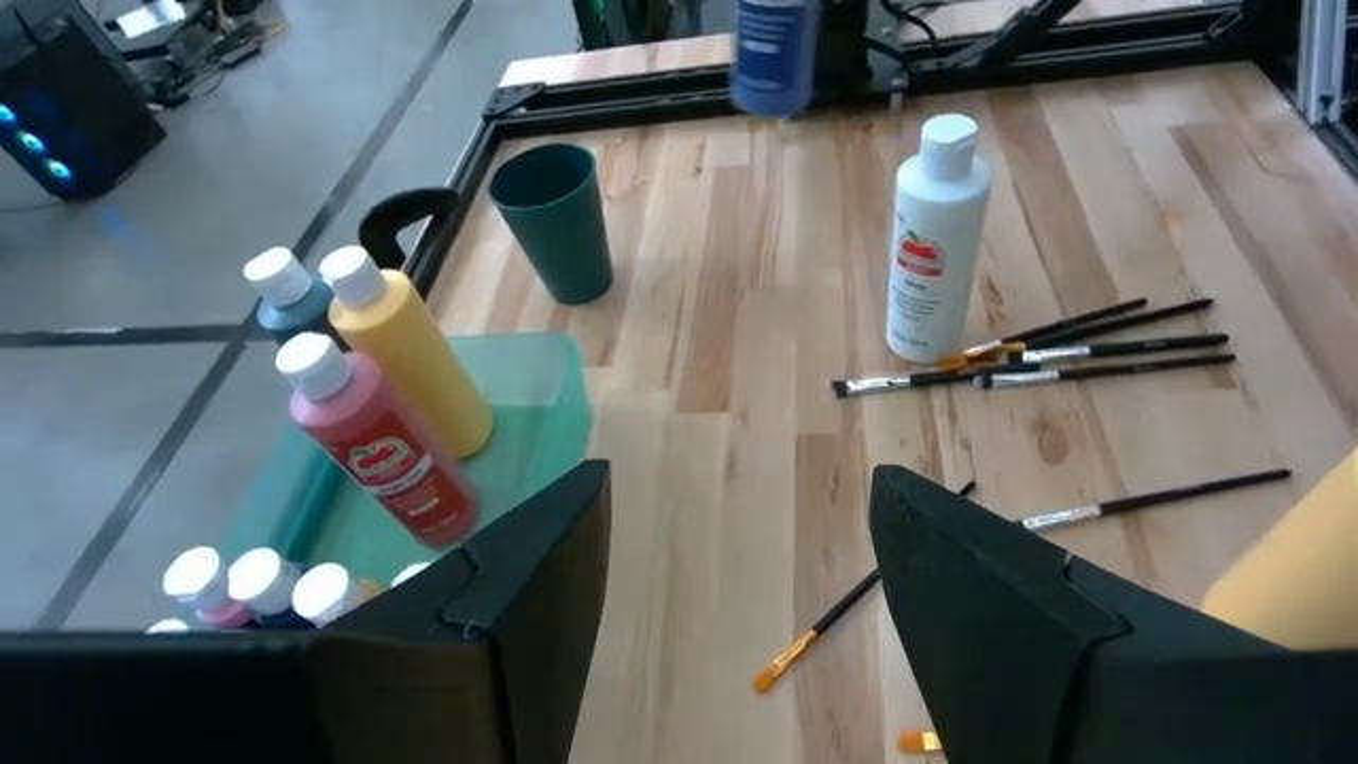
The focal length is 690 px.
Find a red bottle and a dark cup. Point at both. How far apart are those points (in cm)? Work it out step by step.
Red bottle: at (346, 406), depth ≈ 33.2 cm
Dark cup: at (544, 183), depth ≈ 53.8 cm
Difference across the image ≈ 17.7 cm
Depth difference = 53.8 - 33.2 = 20.6 cm
Distance = √(difference across the image² + depth difference²) = √(17.7² + 20.6²) = 27.2 cm
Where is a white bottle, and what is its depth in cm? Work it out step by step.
Location: (945, 172)
Edges: (893, 230), (978, 245)
Apparent size = √((978 - 893)² + (245 - 230)²) = 86 px
Physical size ≈ 4.7 cm
Depth = focal length × physical size / apparent size = 690 × 4.7 / 86 = 37.7 cm
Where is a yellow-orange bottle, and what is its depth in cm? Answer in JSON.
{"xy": [385, 321], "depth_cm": 37.7}
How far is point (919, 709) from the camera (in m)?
0.332
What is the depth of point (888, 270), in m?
0.523
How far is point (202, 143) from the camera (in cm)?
288.8
